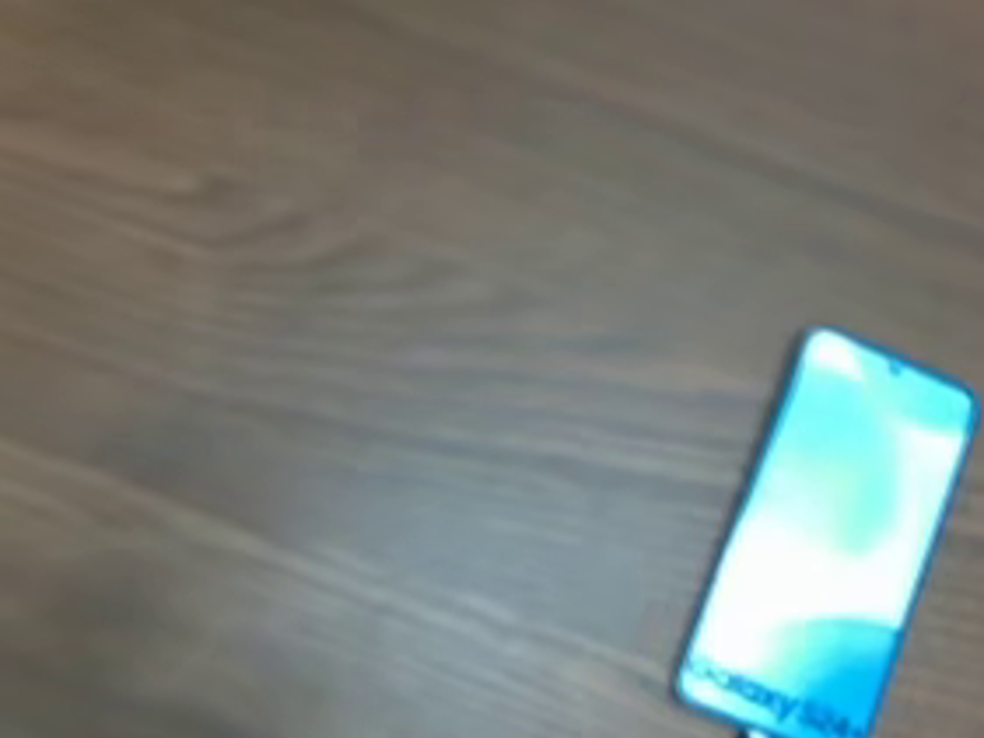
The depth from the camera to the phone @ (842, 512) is 43.5 cm.
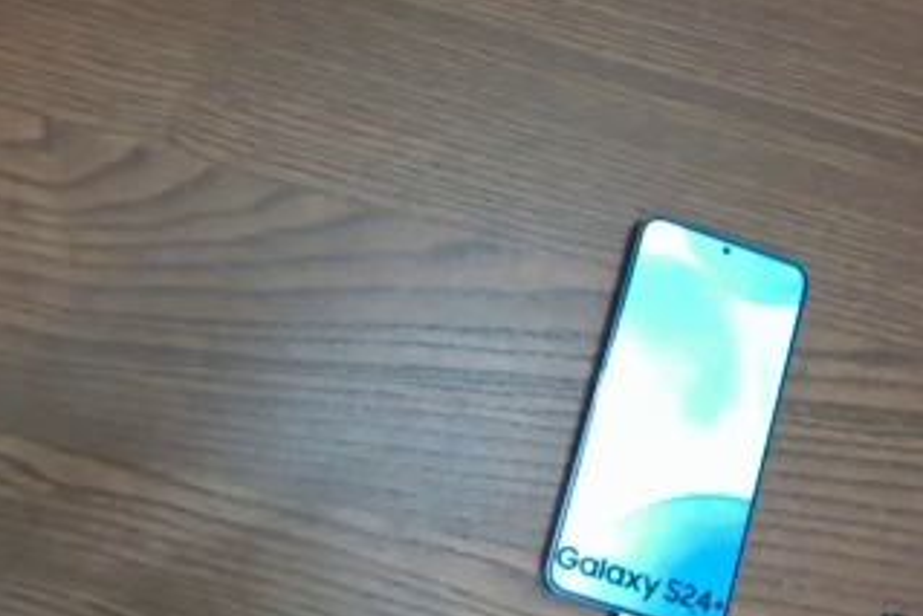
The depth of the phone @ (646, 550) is 36.7 cm.
